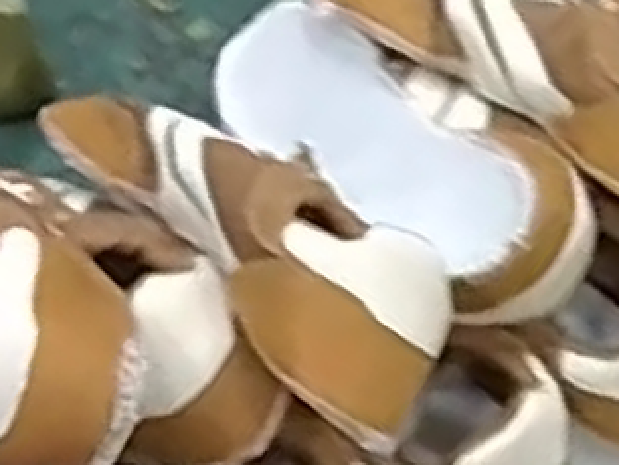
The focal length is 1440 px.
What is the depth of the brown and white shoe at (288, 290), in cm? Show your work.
Opposite edges: (39, 111), (416, 409)
Real size parallel to the image plane ≈ 19.0 cm
Size in pixels = √((416 − 39)² + (409 − 111)²) = 481 px
Depth = focal length × real size ÷ size in pixels = 1440 × 19.0 ÷ 481 = 56.9 cm
